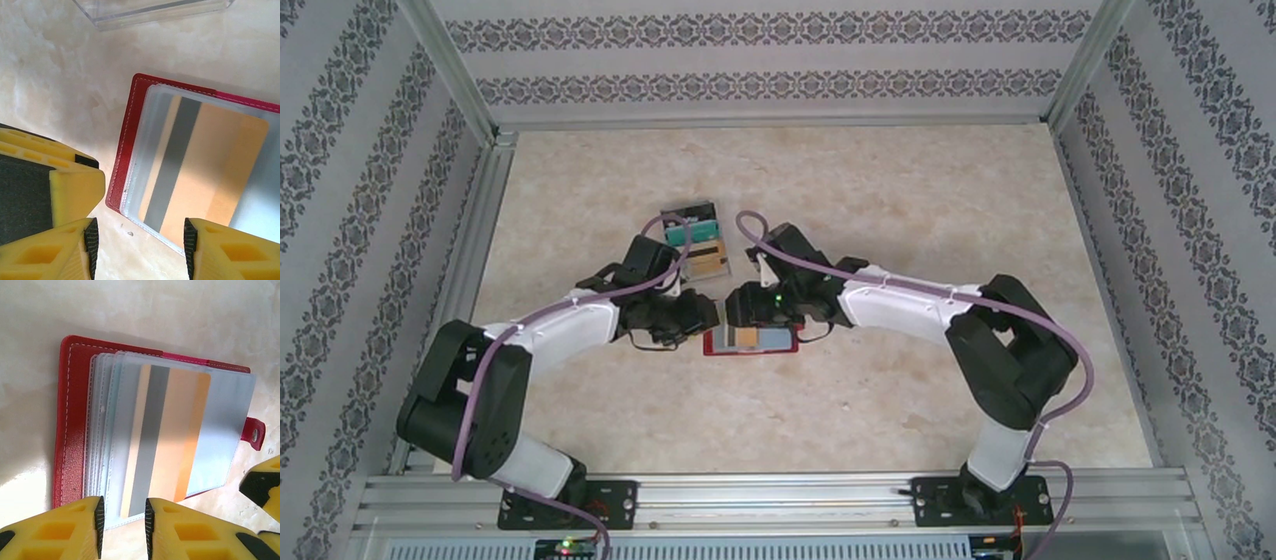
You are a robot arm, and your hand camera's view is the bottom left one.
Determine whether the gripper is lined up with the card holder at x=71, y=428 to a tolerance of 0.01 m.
No
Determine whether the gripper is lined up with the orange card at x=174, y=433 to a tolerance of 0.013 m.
No
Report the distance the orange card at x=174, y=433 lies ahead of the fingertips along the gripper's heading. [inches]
2.0 in
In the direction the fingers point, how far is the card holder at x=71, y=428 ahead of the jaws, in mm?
26 mm
